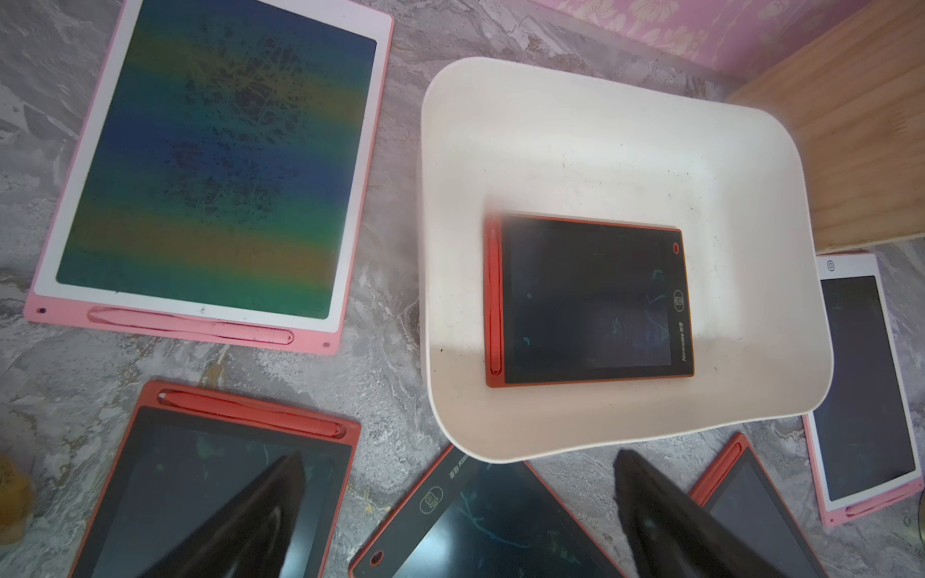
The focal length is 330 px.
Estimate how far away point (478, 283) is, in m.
0.285
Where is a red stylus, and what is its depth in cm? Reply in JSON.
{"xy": [495, 300], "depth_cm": 28.1}
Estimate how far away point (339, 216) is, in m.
0.260
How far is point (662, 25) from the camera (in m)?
0.378
